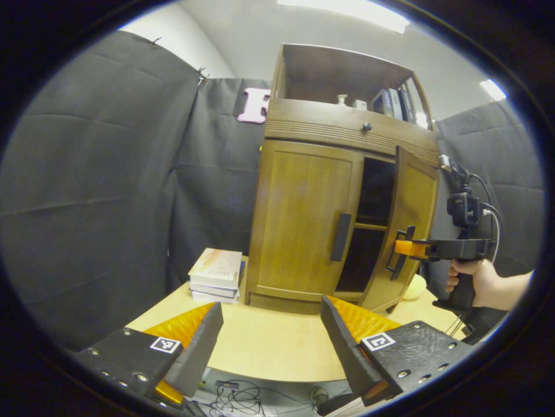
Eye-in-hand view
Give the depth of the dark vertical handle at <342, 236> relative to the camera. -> It's 19.3 in away.
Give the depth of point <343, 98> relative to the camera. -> It's 26.1 in away.
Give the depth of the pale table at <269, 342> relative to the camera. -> It's 17.2 in away.
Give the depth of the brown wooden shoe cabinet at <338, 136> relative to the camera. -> It's 19.3 in away.
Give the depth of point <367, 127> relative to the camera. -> It's 18.4 in away.
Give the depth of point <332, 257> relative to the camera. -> It's 19.6 in away.
